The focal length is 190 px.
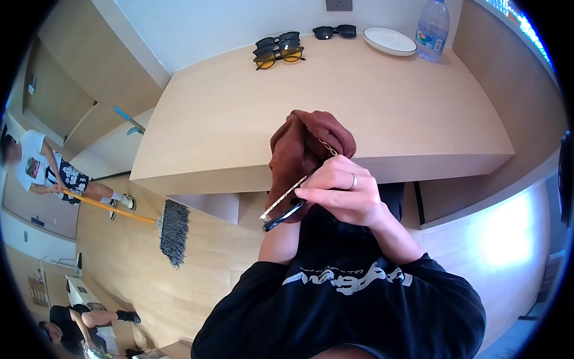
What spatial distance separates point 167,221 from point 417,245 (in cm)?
142.7

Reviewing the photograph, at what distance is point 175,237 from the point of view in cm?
110.6

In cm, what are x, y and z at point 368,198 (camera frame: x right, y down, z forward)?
(8.7, 2.1, 18.8)

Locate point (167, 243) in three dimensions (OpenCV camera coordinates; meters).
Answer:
(-0.839, 0.452, 1.082)

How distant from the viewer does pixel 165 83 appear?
1.849ft

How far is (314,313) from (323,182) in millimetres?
163

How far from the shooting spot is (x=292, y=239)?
1.126ft

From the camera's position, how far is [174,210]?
1192 millimetres

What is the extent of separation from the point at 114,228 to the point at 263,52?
1.993 metres

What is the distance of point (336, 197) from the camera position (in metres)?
0.191

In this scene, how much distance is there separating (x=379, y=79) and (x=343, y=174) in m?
0.380

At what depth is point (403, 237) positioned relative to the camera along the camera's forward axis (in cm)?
28.0

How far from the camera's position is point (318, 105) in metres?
0.448

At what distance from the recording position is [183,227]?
114.1 centimetres

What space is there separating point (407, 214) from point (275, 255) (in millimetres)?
961

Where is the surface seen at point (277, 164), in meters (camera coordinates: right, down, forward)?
(-0.014, -0.022, 0.279)

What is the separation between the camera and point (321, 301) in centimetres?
21.2
